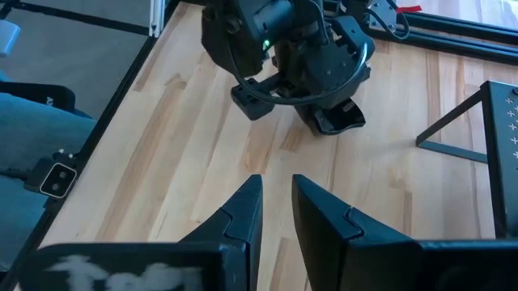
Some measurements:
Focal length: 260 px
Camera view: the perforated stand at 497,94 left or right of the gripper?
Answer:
Right
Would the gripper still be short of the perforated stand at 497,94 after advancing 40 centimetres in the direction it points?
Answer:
No
